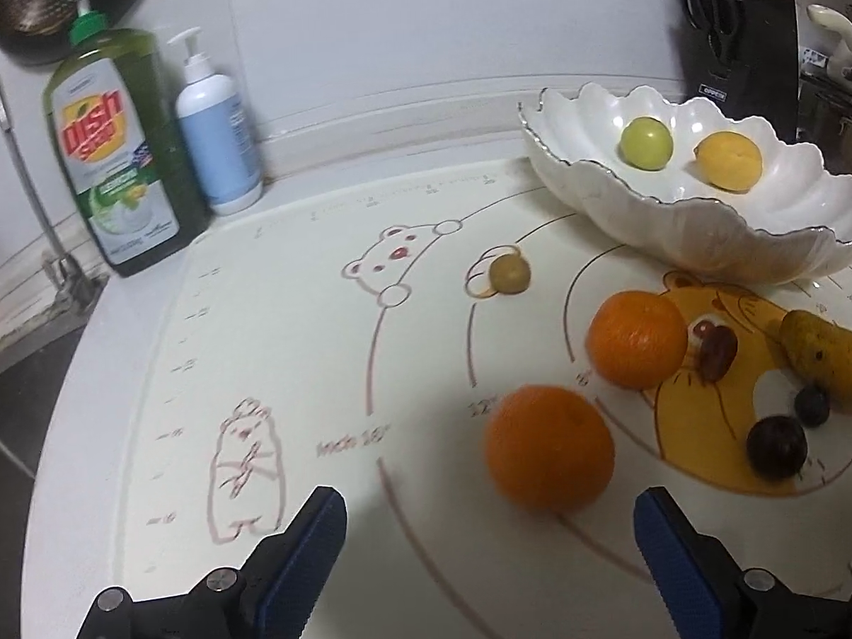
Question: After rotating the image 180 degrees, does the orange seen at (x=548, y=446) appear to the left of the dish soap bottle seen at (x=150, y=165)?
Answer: yes

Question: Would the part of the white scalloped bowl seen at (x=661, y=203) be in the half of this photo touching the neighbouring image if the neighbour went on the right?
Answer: yes

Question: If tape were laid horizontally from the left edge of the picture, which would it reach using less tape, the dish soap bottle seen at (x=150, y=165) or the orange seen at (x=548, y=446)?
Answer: the dish soap bottle

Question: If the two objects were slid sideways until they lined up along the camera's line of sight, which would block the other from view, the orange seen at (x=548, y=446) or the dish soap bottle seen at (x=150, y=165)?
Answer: the orange

